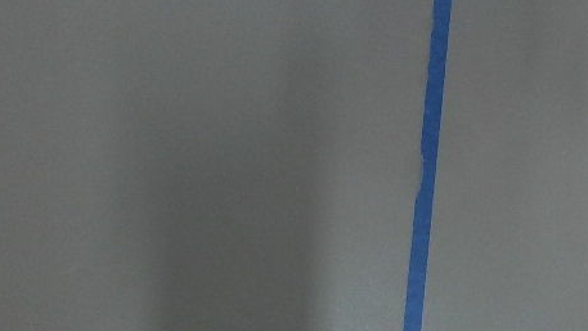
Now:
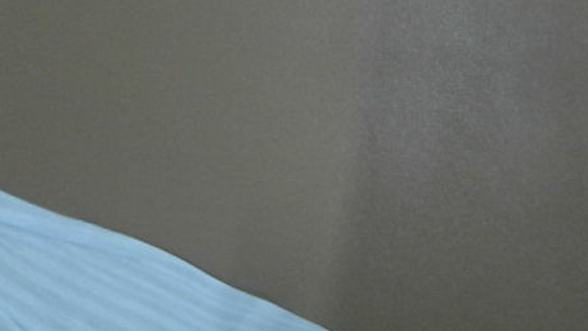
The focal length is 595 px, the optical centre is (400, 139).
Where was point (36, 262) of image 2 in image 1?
out of view
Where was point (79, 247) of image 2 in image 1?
out of view
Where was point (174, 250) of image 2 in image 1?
out of view
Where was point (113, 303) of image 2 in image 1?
out of view
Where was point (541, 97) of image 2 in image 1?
out of view
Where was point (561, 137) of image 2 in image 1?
out of view
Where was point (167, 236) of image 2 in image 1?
out of view
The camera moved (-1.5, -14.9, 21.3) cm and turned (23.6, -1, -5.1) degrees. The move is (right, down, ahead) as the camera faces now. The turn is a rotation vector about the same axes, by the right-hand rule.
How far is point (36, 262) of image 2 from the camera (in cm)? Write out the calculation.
In image 1: out of view, so can't triangulate
Estimated depth ~ 18.5 cm
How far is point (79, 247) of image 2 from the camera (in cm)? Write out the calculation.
In image 1: out of view, so can't triangulate
Estimated depth ~ 18.6 cm
